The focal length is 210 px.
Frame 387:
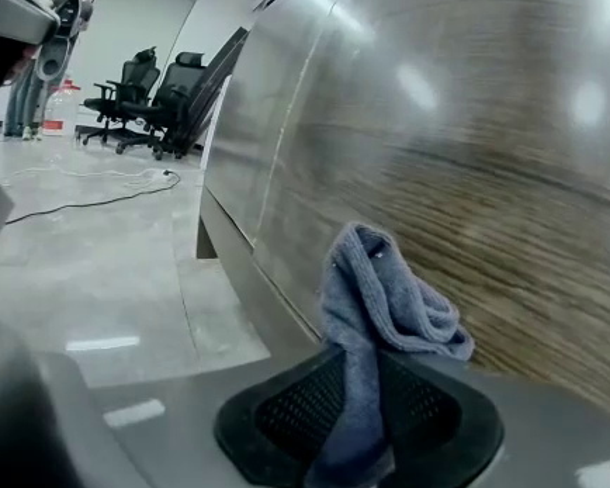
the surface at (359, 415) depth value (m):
0.088
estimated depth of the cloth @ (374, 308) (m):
0.091
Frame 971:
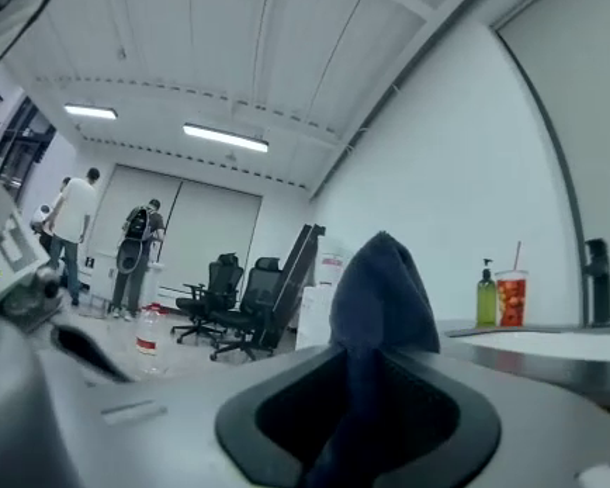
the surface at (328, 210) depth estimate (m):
2.856
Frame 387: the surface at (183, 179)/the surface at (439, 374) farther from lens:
surface at (183, 179)
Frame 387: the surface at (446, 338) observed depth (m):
0.079
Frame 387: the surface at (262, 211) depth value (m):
0.225
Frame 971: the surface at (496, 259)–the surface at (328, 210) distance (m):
2.414
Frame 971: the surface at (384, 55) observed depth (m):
1.347
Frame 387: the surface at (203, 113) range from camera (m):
2.120
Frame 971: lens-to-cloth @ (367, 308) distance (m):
0.102
